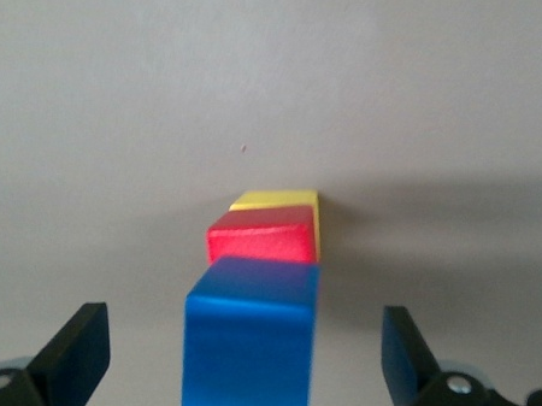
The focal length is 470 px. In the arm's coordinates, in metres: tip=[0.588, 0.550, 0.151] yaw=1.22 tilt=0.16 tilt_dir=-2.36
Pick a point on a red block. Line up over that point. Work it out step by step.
Red block: at (276, 234)
Spot straight below the gripper: (250, 318)
Gap right in the picture ≈ 0.002 m
Gap up in the picture ≈ 0.019 m
Picture right, in the arm's axes = (cos(yaw), sin(yaw)) = (cos(1.22), sin(1.22)) = (0.344, 0.939)
Picture up, in the arm's axes = (-sin(yaw), cos(yaw)) = (-0.939, 0.344)
Move = gap right × picture right + gap up × picture up = 0.002 × (0.344, 0.939) + 0.019 × (-0.939, 0.344) = (-0.017, 0.008) m
New position = tip + move = (0.588, 0.550) + (-0.017, 0.008) = (0.571, 0.558) m
Distance to move = √((-0.017)² + 0.008²) = 0.019 m
Lined up already (within 0.02 m)? 0.019 < 0.02, so yes
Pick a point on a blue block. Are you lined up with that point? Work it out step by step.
Blue block: at (249, 310)
Spot straight below the gripper: (250, 318)
Gap right in the picture ≈ 0.000 m
Gap up in the picture ≈ 0.004 m
Picture right, in the arm's axes = (cos(yaw), sin(yaw)) = (cos(1.22), sin(1.22)) = (0.344, 0.939)
Picture up, in the arm's axes = (-sin(yaw), cos(yaw)) = (-0.939, 0.344)
Move = gap right × picture right + gap up × picture up = 0.000 × (0.344, 0.939) + 0.004 × (-0.939, 0.344) = (-0.004, 0.001) m
New position = tip + move = (0.588, 0.550) + (-0.004, 0.001) = (0.584, 0.551) m
Distance to move = √((-0.004)² + 0.001²) = 0.004 m
Lined up (within 0.02 m)? 0.004 < 0.02, so yes
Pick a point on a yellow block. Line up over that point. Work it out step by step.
Yellow block: at (290, 195)
Spot straight below the gripper: (250, 318)
Gap right in the picture ≈ -0.002 m
Gap up in the picture ≈ 0.023 m
Picture right, in the arm's axes = (cos(yaw), sin(yaw)) = (cos(1.22), sin(1.22)) = (0.344, 0.939)
Picture up, in the arm's axes = (-sin(yaw), cos(yaw)) = (-0.939, 0.344)
Move = gap right × picture right + gap up × picture up = -0.002 × (0.344, 0.939) + 0.023 × (-0.939, 0.344) = (-0.022, 0.006) m
New position = tip + move = (0.588, 0.550) + (-0.022, 0.006) = (0.566, 0.556) m
Distance to move = √((-0.022)² + 0.006²) = 0.023 m
Lined up already (within 0.02 m)? 0.023 ≥ 0.02, so no
